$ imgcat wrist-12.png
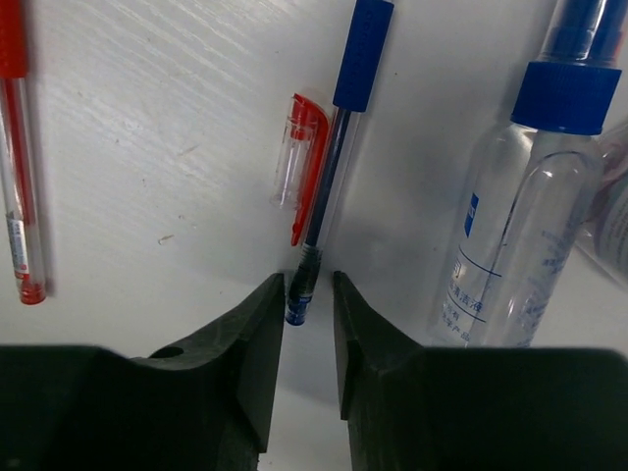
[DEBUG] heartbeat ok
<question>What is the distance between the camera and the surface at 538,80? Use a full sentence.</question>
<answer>Measured from the camera, the surface at 538,80 is 10.0 cm away.</answer>
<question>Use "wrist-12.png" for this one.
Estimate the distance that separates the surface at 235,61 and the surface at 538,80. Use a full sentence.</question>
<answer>The distance from the surface at 235,61 to the surface at 538,80 is 8.5 cm.</answer>
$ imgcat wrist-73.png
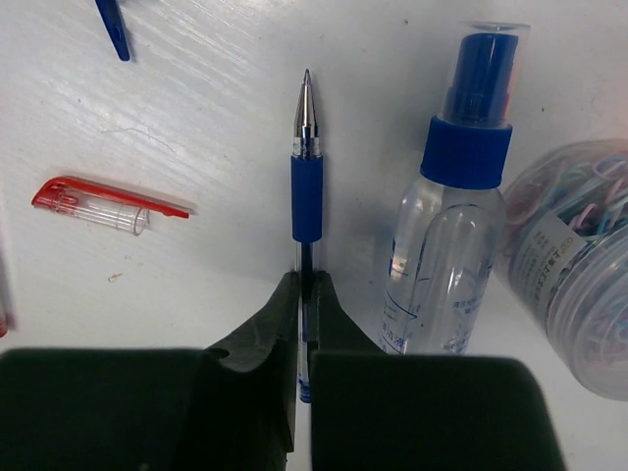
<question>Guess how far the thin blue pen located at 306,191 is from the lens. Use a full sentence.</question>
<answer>The distance between the camera and the thin blue pen located at 306,191 comes out to 12.6 cm.</answer>
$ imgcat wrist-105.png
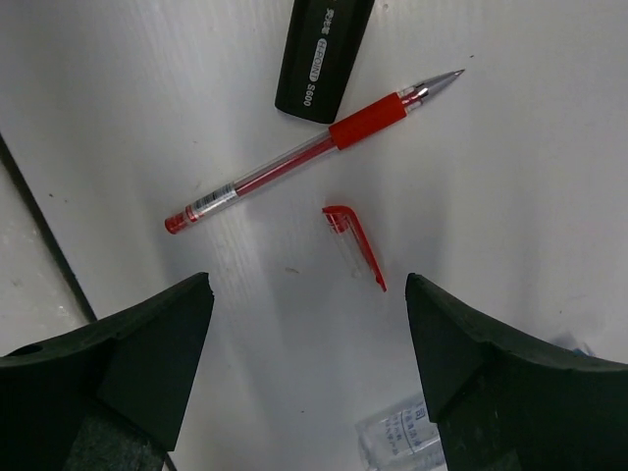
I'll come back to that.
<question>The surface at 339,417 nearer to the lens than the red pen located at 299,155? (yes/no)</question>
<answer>no</answer>
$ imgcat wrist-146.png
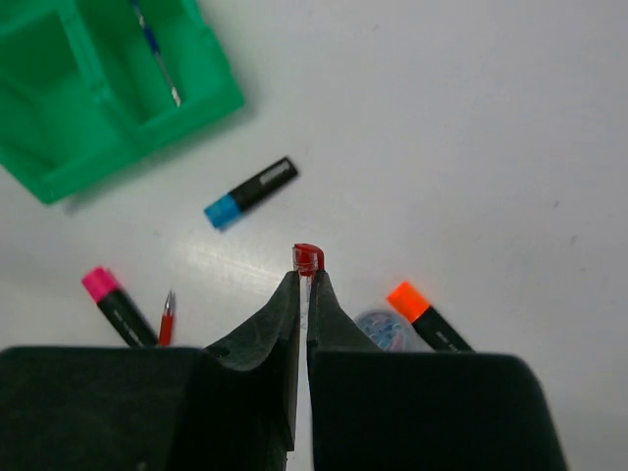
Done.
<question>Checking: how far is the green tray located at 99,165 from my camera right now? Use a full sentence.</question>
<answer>Along the camera's viewing axis, the green tray located at 99,165 is 40.1 cm out.</answer>
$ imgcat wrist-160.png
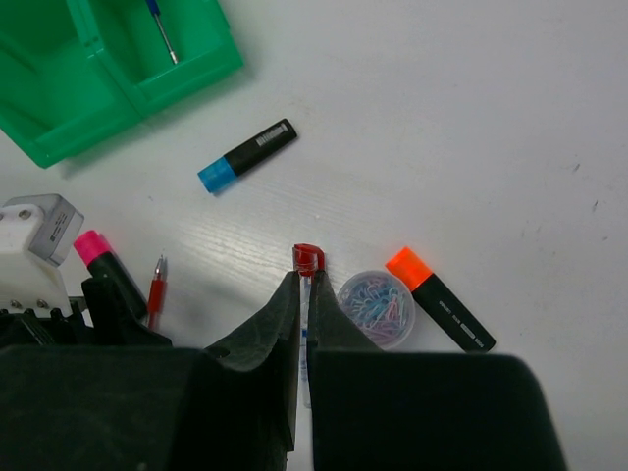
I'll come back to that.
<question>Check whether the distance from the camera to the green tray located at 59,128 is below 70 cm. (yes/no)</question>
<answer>yes</answer>
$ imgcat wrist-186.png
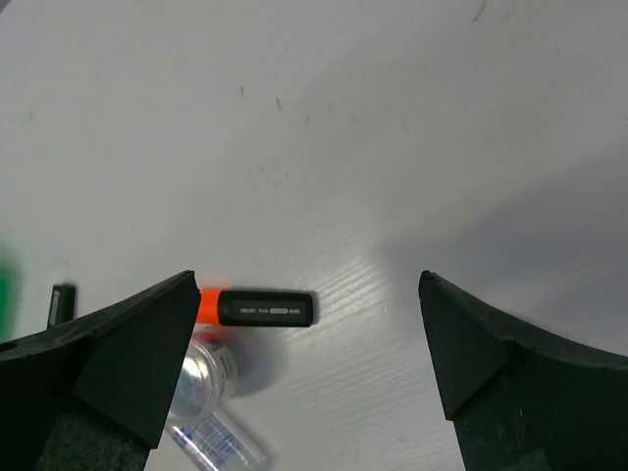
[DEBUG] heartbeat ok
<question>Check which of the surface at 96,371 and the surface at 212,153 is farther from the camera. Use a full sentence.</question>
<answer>Of the two, the surface at 96,371 and the surface at 212,153, the farther is the surface at 212,153.</answer>
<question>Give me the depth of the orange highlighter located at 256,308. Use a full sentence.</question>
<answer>The picture puts the orange highlighter located at 256,308 at a depth of 27.8 cm.</answer>
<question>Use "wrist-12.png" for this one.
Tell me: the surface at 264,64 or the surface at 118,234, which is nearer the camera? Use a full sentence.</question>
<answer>Of the two, the surface at 264,64 and the surface at 118,234, the one nearest the camera is the surface at 264,64.</answer>
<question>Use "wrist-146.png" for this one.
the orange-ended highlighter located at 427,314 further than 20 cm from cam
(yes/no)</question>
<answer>yes</answer>
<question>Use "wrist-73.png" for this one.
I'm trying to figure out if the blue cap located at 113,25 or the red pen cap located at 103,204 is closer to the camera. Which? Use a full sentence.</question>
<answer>Between the red pen cap located at 103,204 and the blue cap located at 113,25, the nearer to the camera turns out to be the blue cap.</answer>
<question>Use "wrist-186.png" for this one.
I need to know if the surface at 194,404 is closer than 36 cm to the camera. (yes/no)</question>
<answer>yes</answer>
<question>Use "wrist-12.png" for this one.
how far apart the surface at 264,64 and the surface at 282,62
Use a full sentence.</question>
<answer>The estimated distance from the surface at 282,62 to the surface at 264,64 is 0.5 cm.</answer>
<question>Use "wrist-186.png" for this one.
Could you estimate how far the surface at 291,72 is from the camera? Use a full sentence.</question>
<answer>The scene depth at the surface at 291,72 is 29.0 cm.</answer>
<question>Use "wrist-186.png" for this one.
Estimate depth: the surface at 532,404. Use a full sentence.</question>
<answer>The surface at 532,404 appears at a camera distance of 6.9 cm.</answer>
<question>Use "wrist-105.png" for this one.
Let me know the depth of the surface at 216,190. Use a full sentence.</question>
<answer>The surface at 216,190 lies at roughly 16.7 cm from the camera.</answer>
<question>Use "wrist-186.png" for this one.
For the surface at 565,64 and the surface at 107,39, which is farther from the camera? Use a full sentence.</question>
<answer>As for the surface at 565,64 and the surface at 107,39, the farther away is the surface at 107,39.</answer>
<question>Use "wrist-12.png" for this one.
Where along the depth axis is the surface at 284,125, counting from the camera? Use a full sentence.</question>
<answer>The distance between the lens and the surface at 284,125 is 12.3 cm.</answer>
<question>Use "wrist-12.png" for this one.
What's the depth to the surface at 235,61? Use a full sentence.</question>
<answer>The distance between the camera and the surface at 235,61 comes out to 11.4 cm.</answer>
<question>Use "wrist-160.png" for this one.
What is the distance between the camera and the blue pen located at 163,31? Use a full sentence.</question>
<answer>The picture puts the blue pen located at 163,31 at a depth of 42.0 cm.</answer>
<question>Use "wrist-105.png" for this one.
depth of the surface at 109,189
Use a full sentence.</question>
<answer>From the lens, the surface at 109,189 is about 16.9 cm away.</answer>
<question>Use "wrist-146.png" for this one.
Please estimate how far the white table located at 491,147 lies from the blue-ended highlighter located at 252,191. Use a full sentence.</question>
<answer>Measured point to point, the white table located at 491,147 and the blue-ended highlighter located at 252,191 are 24.8 cm apart.</answer>
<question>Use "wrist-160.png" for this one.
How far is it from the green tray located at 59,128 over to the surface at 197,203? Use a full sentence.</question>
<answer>The Euclidean distance from the green tray located at 59,128 to the surface at 197,203 measures 16.1 cm.</answer>
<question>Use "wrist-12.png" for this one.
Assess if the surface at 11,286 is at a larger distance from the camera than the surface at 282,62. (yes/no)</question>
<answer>yes</answer>
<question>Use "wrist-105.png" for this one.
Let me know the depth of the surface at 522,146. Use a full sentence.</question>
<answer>The surface at 522,146 has a depth from the camera of 15.7 cm.</answer>
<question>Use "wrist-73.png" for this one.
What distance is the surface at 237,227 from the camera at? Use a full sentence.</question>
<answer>The surface at 237,227 lies at roughly 13.9 cm from the camera.</answer>
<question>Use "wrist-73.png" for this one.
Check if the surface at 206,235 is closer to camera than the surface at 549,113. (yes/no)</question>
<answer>no</answer>
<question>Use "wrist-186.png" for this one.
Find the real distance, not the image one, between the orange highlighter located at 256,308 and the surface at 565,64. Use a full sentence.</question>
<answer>The segment joining the orange highlighter located at 256,308 and the surface at 565,64 has a length of 24.8 cm.</answer>
